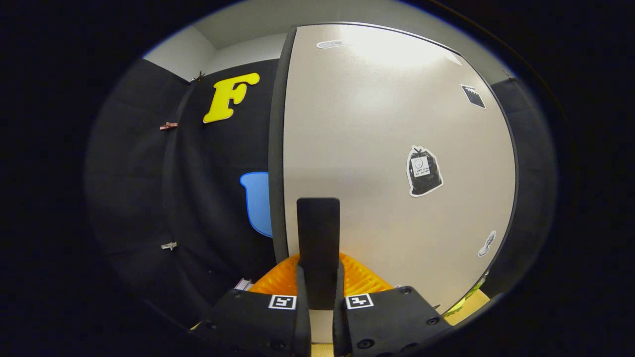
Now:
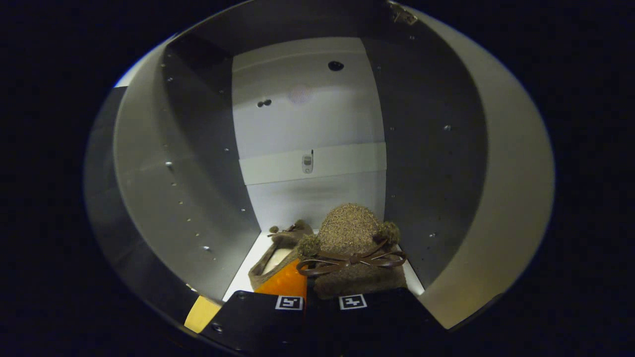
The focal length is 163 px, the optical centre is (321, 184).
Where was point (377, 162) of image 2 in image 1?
hidden
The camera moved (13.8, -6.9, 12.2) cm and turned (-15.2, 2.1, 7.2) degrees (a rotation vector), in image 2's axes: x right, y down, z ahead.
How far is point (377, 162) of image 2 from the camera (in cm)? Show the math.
Same point in image 1: hidden, so can't triangulate
Depth: about 34.6 cm
